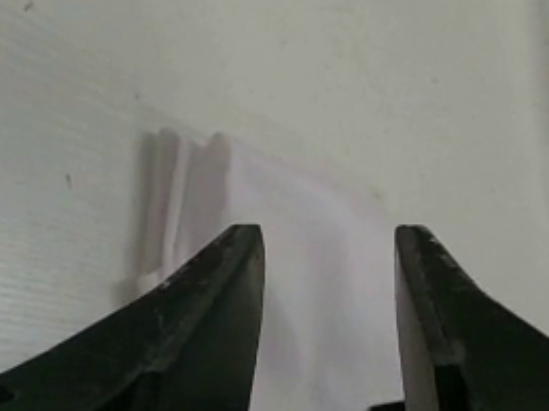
Q1. Please identify which of pixel x=310, y=96 and pixel x=81, y=77 is nearest the camera.
A1. pixel x=81, y=77

Q2. What's the depth of pixel x=454, y=348 in this frame? (in inches)
A2. approx. 3.4 inches

Q3. How far back from the lens is pixel x=528, y=270? (in inches)
A3. approx. 23.7 inches

